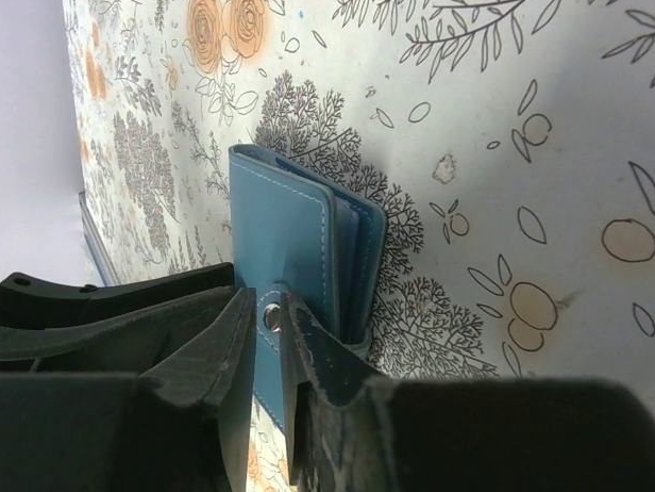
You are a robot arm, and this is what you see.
How far into the scene is the flower-patterned table covering @ [502, 102], counting from the camera? Answer: about 9.6 centimetres
Should the TCP slide left or right to align with the flower-patterned table covering @ [502, 102]? Answer: right
